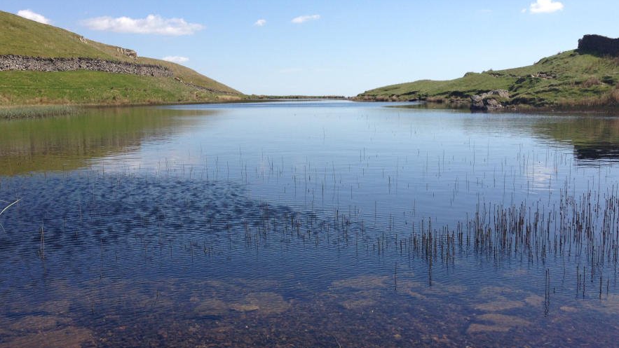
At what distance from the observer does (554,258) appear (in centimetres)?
1372

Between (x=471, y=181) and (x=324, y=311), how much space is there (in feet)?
54.2

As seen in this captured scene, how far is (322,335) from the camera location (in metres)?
9.41

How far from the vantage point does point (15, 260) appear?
521 inches

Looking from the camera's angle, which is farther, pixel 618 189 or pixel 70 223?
pixel 618 189

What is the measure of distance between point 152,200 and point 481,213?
12.8 metres

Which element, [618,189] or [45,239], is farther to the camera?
[618,189]

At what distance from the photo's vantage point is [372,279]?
1224 cm

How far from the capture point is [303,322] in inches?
391

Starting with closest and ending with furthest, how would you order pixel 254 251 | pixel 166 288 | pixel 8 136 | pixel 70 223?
pixel 166 288
pixel 254 251
pixel 70 223
pixel 8 136

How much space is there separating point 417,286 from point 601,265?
5.15 m

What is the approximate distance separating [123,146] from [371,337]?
3409 cm

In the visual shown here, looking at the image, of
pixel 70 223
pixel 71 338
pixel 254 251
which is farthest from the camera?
pixel 70 223

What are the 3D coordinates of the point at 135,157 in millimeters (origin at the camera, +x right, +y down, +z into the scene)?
(-11664, -1125, 33158)

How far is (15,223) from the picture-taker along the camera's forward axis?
54.8 ft

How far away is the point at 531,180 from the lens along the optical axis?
24.8 metres

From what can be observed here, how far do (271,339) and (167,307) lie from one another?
2669 millimetres

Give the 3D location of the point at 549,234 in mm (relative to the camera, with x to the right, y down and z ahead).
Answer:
(7250, 1829, 15433)

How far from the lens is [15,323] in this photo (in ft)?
31.7

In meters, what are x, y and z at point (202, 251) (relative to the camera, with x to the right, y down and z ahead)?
(-3.07, 2.22, 14.17)

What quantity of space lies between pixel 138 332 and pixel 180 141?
35370 millimetres

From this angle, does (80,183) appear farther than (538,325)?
Yes

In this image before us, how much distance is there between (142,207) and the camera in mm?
19152
